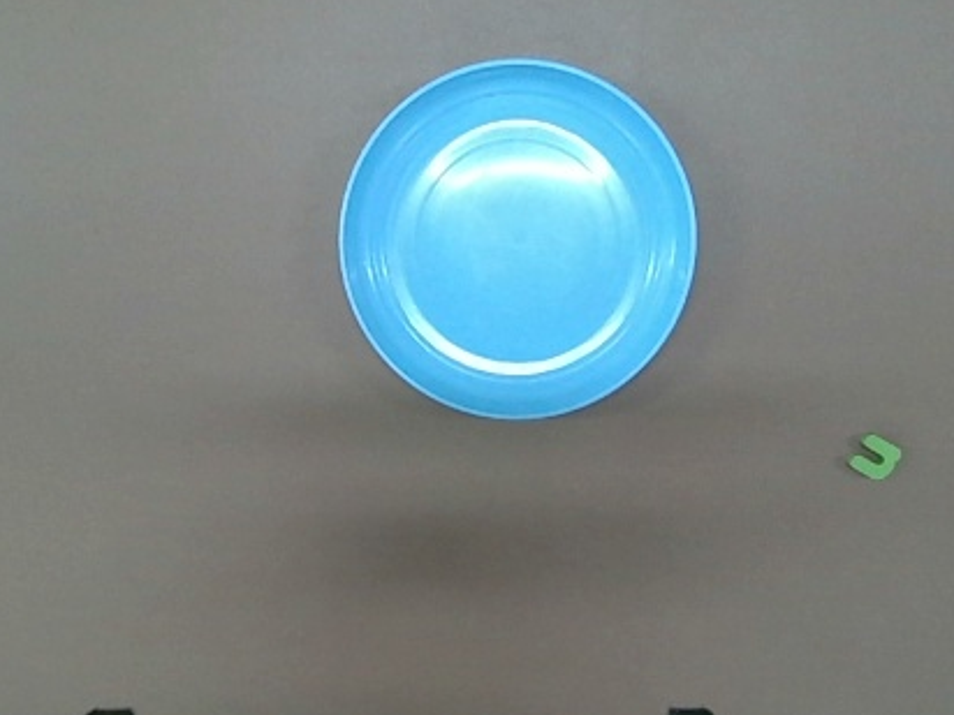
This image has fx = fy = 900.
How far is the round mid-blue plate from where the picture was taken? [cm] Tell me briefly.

I'd say 51.1 centimetres.

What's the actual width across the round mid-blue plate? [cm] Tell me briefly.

Roughly 19.6 centimetres.

